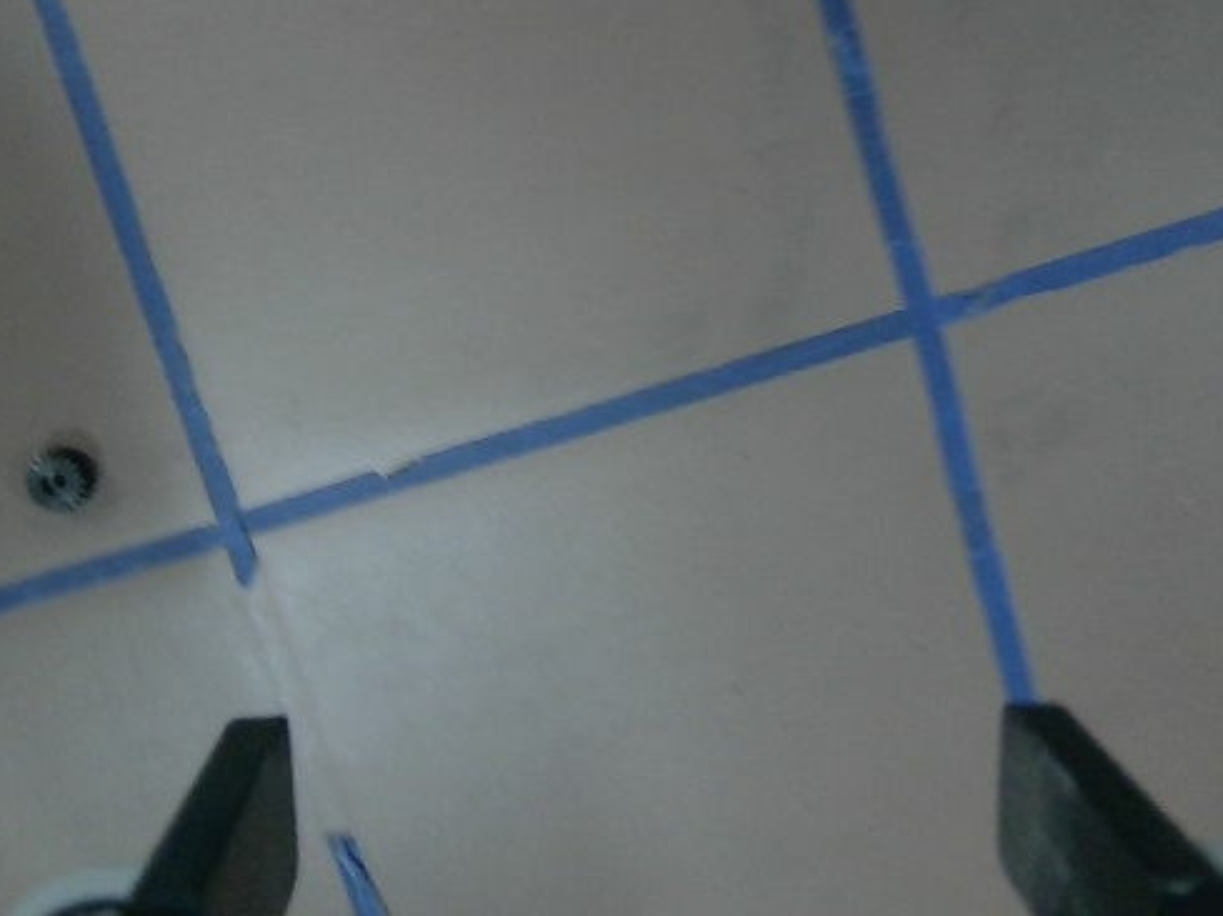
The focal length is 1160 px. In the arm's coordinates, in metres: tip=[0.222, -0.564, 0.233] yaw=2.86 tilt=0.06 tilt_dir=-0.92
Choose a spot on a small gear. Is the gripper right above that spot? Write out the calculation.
Small gear: pixel (61, 476)
Going straight down, the gripper lands at: (621, 429)
Gap right in the image ≈ -0.194 m
Gap up in the image ≈ -0.012 m
Image right, in the arm's axes = (cos(yaw), sin(yaw)) = (cos(2.86), sin(2.86)) = (-0.961, 0.278)
Image up, in the arm's axes = (-sin(yaw), cos(yaw)) = (-0.278, -0.961)
Move = gap right × image right + gap up × image up = -0.194 × (-0.961, 0.278) + (-0.012) × (-0.278, -0.961) = (0.190, -0.042) m
Goal = tip + move = (0.222, -0.564) + (0.190, -0.042) = (0.412, -0.606) m
Distance to move = √(0.190² + (-0.042)²) = 0.195 m
Lined up (within 0.02 m)? 0.195 ≥ 0.02, so no
